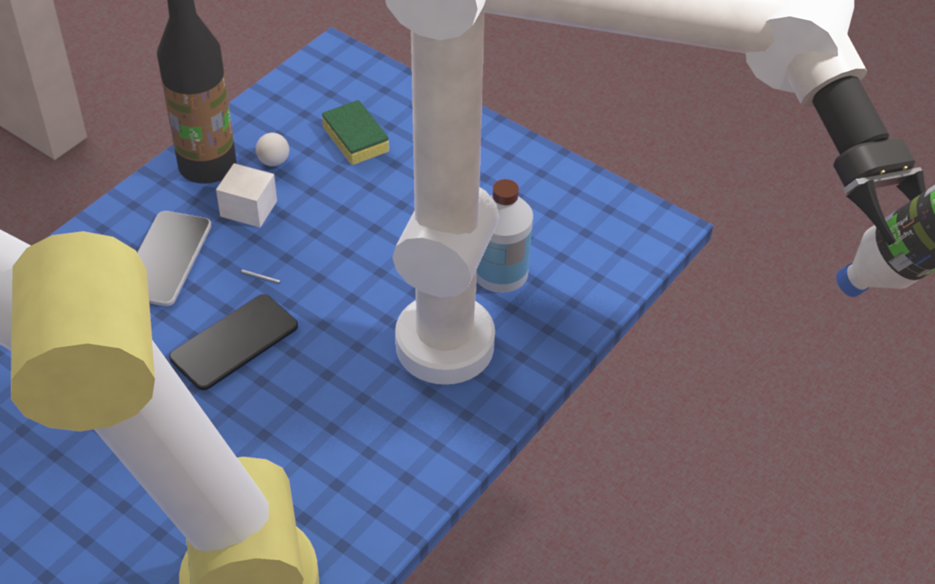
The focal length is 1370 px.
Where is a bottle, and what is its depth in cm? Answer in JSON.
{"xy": [897, 255], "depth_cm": 122.6}
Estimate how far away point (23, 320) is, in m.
1.010
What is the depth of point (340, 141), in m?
1.796
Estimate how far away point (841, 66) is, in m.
1.257
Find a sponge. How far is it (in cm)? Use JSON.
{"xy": [355, 132], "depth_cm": 179.7}
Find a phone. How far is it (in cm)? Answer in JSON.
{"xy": [171, 253], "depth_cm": 167.3}
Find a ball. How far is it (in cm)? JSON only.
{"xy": [272, 149], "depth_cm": 175.9}
